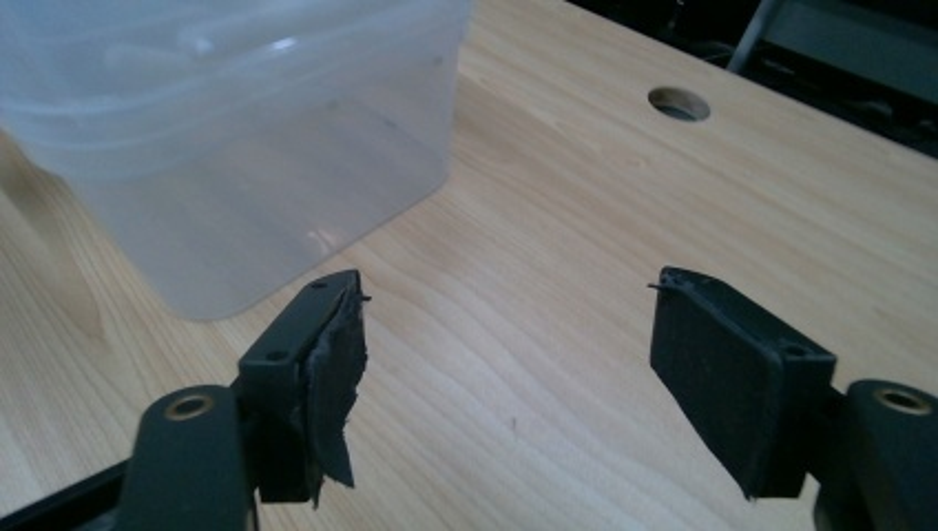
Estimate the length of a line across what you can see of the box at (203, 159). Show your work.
Physical size ≈ 17.6 cm
Opposite edges: (34, 159), (445, 159)
Size in pixels = 445 − 34 = 411 px
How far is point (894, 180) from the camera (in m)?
0.333
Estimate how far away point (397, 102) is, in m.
0.222
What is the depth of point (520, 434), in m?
0.200
